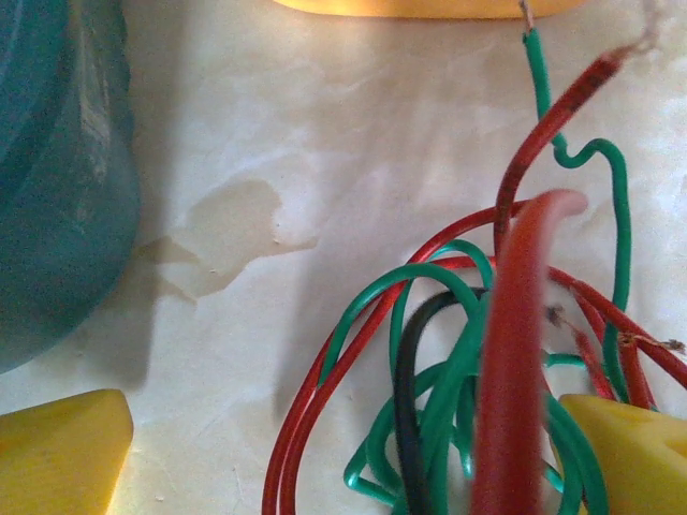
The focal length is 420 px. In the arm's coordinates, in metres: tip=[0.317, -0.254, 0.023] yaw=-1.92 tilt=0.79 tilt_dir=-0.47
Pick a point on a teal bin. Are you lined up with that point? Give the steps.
Teal bin: pixel (70, 201)
Where the gripper would land, going straight down: (334, 414)
Gap right in the image ≈ -0.049 m
Gap up in the image ≈ 0.033 m
Image right, in the arm's axes = (cos(yaw), sin(yaw)) = (cos(-1.92), sin(-1.92)) = (-0.342, -0.940)
Image up, in the arm's axes = (-sin(yaw), cos(yaw)) = (0.940, -0.342)
Move = gap right × image right + gap up × image up = -0.049 × (-0.342, -0.940) + 0.033 × (0.940, -0.342) = (0.048, 0.035) m
Goal = tip + move = (0.317, -0.254) + (0.048, 0.035) = (0.365, -0.219) m
Distance to move = √(0.048² + 0.035²) = 0.059 m
Lined up (within 0.02 m)? 0.059 ≥ 0.02, so no
